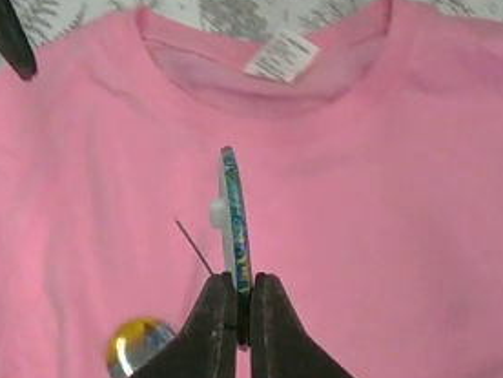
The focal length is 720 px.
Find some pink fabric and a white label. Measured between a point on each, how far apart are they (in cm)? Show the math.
Pink fabric: at (485, 201), depth ≈ 42.7 cm
White label: at (283, 59), depth ≈ 45.4 cm
Difference across the image ≈ 15.0 cm
Depth difference = 45.4 - 42.7 = 2.7 cm
Straight-line distance = √(difference across the image² + depth difference²) = √(15.0² + 2.7²) = 15.2 cm
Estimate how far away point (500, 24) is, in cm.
43.6
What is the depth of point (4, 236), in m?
0.437
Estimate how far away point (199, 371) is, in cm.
9.3
